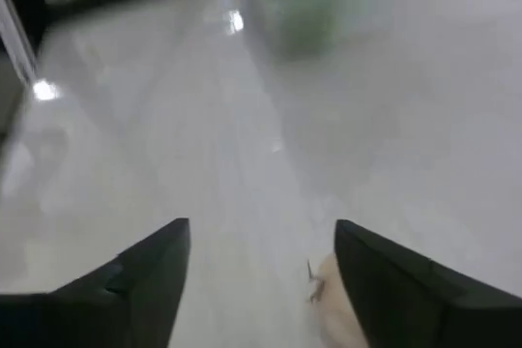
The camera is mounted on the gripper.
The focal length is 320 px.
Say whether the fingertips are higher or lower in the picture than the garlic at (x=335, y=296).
Higher
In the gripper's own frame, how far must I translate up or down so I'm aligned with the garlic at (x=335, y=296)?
Down: 3.8 cm
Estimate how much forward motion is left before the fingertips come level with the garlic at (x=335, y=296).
1.0 cm
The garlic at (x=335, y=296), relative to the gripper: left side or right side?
Right
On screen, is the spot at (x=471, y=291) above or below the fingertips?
Below
